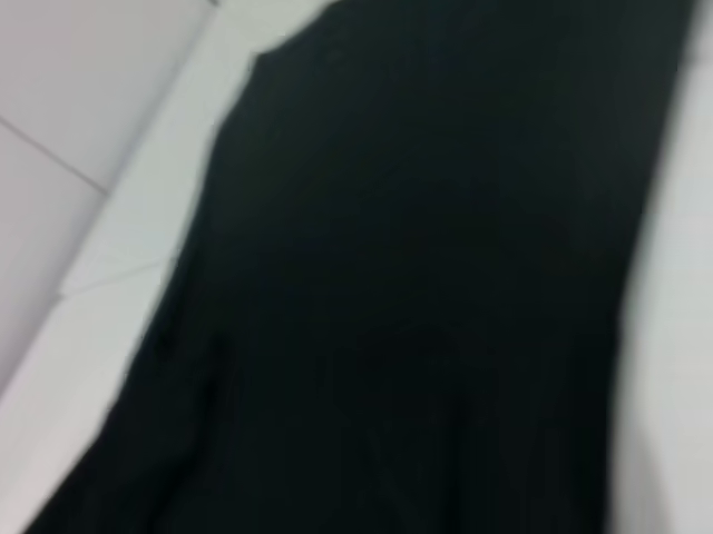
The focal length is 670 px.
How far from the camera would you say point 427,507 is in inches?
12.03

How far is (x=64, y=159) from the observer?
0.935 m

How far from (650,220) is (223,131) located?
0.590 m

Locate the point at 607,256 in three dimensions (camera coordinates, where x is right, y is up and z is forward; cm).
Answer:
(11.4, 0.6, 31.7)

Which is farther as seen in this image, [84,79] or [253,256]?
[84,79]

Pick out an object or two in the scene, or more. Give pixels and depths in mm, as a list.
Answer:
- shirt [422,289]: 392 mm

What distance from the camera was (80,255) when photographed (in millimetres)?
944

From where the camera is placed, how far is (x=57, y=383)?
0.717 meters

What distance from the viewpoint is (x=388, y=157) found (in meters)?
0.506

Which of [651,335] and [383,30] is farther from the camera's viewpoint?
[383,30]

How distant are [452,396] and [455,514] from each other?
58mm

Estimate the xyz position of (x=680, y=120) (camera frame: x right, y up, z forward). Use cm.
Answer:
(15.6, 7.3, 33.5)

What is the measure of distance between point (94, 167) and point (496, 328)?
31.14 inches

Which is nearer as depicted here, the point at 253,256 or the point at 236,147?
the point at 253,256

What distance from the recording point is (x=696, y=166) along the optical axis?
31.3 cm

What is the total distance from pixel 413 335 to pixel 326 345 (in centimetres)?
7.2

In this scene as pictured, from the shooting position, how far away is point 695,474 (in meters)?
0.247

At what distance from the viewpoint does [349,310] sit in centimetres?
42.9
